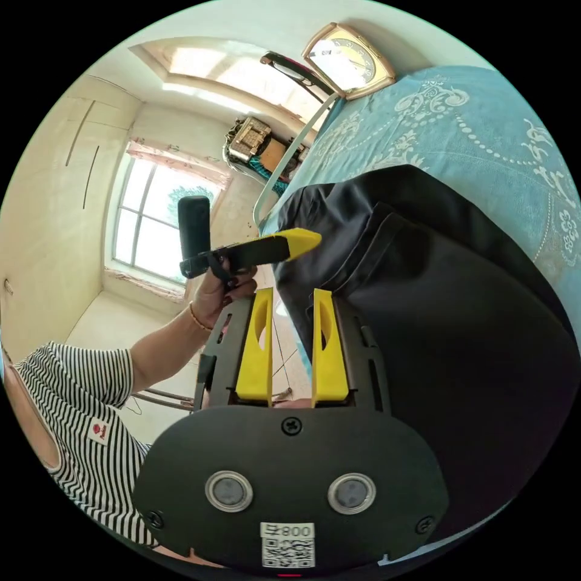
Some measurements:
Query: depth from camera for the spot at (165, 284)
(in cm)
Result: 378.1 centimetres
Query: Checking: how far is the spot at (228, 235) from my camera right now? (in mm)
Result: 3540 millimetres
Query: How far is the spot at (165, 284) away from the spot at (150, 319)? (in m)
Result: 1.066 metres
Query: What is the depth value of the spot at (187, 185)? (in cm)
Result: 276.0 centimetres
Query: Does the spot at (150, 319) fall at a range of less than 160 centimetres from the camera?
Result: no
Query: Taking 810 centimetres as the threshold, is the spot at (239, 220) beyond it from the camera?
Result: no
